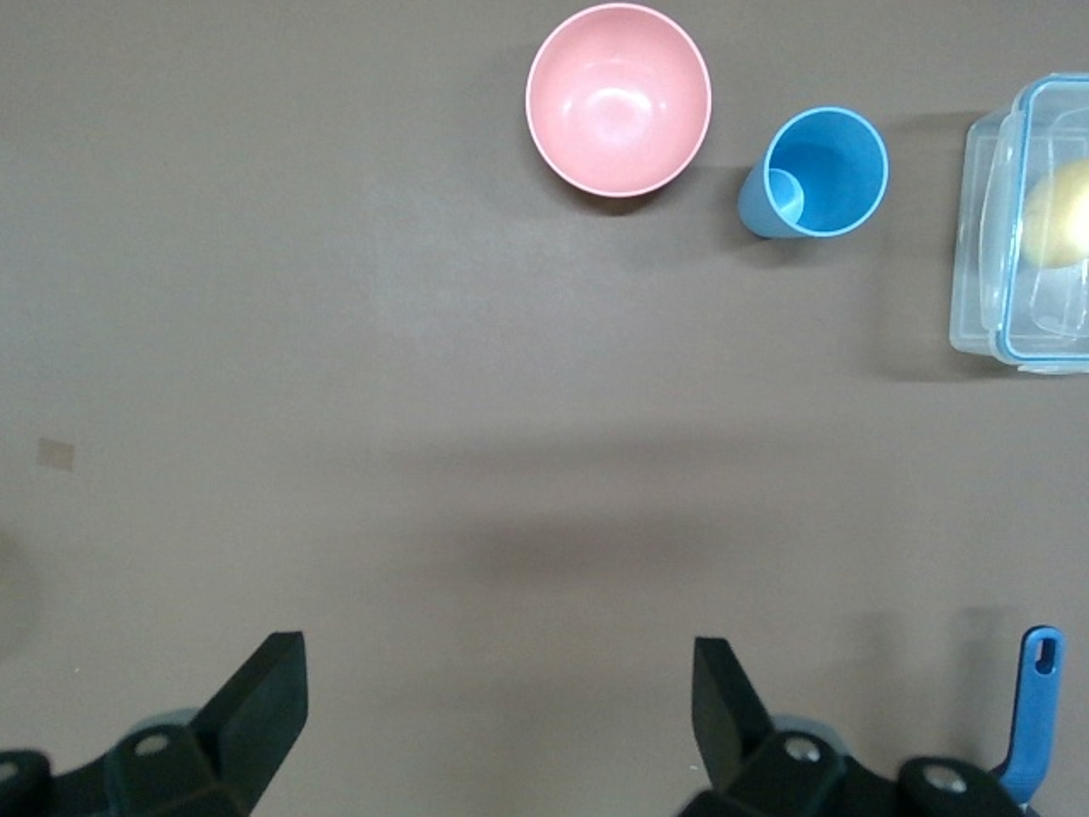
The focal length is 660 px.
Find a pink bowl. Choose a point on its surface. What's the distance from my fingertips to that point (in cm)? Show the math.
Where the fingertips would meet: at (505, 651), depth ≈ 16.4 cm
Pink bowl: at (616, 99), depth ≈ 51.0 cm
Ahead = object depth - fingertip depth = 51.0 - 16.4 = 34.6 cm
Right of the fingertips ≈ 6.4 cm
Down from the fingertips ≈ -30.2 cm
Total distance = √(ahead² + right² + down²) = √(34.6² + 6.4² + (-30.2)²) = 46.4 cm
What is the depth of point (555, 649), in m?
0.58
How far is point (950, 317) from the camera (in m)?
0.55
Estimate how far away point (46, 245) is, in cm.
53.2
